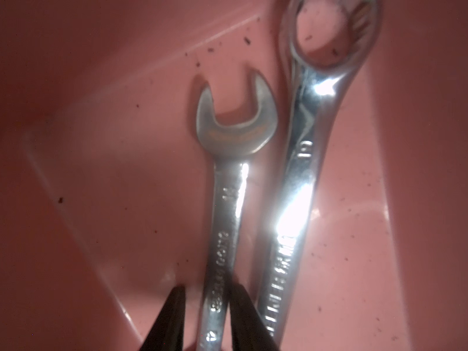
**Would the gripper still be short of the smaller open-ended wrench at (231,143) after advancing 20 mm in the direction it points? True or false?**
false

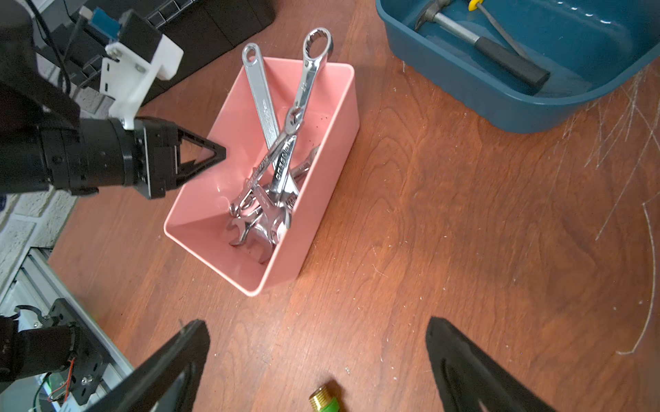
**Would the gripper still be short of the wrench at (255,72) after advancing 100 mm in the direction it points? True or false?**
true

